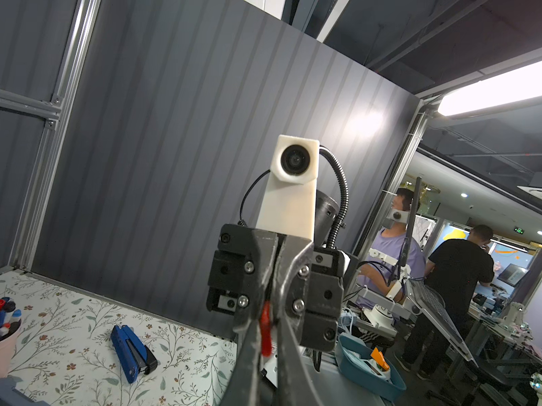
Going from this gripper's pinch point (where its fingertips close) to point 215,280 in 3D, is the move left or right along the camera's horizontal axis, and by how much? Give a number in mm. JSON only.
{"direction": "left", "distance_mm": 41}

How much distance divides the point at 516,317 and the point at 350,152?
2.800m

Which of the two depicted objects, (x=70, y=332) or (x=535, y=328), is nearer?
(x=70, y=332)

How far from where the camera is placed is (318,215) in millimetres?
247

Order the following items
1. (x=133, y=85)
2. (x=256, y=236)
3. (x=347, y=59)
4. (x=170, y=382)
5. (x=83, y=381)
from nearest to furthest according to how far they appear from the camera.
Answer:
(x=256, y=236) < (x=83, y=381) < (x=170, y=382) < (x=133, y=85) < (x=347, y=59)

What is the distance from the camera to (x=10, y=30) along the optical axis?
0.473 meters

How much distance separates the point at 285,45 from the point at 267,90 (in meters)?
0.131

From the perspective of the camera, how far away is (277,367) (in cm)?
7.4

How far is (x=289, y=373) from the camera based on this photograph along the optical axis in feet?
0.222

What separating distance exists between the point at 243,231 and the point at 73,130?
785mm

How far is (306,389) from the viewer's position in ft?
0.202

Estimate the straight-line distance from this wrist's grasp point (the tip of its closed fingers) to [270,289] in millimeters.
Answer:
37

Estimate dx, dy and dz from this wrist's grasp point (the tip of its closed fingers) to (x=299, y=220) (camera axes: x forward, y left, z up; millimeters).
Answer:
(76, -24, 38)

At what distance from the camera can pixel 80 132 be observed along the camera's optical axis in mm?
666

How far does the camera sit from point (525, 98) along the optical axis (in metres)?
0.476

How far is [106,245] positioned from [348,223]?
81.0 centimetres

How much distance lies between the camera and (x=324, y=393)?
71.8cm

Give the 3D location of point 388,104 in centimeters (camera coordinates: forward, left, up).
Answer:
(74.3, -37.7, 29.8)

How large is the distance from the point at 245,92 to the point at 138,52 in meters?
0.323

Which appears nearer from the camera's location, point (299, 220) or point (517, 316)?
point (299, 220)

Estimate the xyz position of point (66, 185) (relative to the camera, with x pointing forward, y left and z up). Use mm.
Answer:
(686, 634, 52)

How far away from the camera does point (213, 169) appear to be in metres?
0.722

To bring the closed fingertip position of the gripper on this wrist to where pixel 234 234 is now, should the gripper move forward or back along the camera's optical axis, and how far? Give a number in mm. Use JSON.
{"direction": "forward", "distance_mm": 79}

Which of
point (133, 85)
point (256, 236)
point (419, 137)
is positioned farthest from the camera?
point (419, 137)

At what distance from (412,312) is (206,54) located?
102.3cm

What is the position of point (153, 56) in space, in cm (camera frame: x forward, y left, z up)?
(65.4, 34.3, 40.0)

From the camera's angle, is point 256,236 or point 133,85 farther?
point 133,85
